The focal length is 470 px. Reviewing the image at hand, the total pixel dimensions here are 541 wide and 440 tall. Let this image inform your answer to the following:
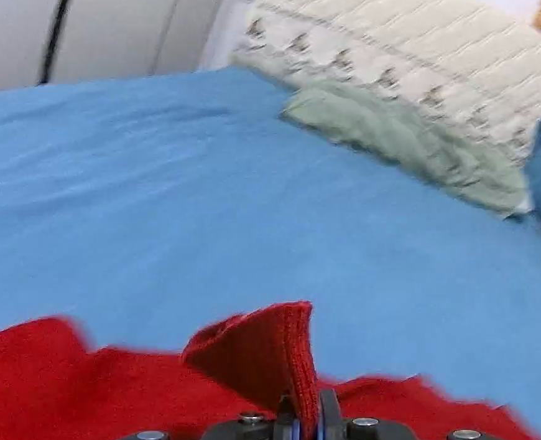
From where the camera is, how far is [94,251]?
0.336 m

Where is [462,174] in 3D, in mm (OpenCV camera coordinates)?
(444, -117, 1017)

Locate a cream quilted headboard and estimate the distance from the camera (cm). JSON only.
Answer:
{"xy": [472, 58], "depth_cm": 130.9}

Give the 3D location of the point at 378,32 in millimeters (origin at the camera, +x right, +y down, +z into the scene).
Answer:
(324, -606, 1363)

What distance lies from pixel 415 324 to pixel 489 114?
3.724 ft

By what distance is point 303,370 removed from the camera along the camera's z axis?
11.5 cm

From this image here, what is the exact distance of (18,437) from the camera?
0.576 ft

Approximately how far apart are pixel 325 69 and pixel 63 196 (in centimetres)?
117.7

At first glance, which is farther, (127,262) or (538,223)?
(538,223)

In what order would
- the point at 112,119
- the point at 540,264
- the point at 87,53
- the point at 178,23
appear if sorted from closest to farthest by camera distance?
the point at 112,119
the point at 540,264
the point at 87,53
the point at 178,23

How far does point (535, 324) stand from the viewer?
1.689 feet

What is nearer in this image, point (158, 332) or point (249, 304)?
point (158, 332)

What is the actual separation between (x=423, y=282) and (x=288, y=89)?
101.3cm

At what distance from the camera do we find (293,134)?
36.96 inches

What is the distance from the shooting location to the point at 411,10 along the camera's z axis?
1.338 meters

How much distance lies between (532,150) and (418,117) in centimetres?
47.0

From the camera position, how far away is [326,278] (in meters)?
0.428

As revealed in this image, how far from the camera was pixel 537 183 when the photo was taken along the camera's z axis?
3.971ft
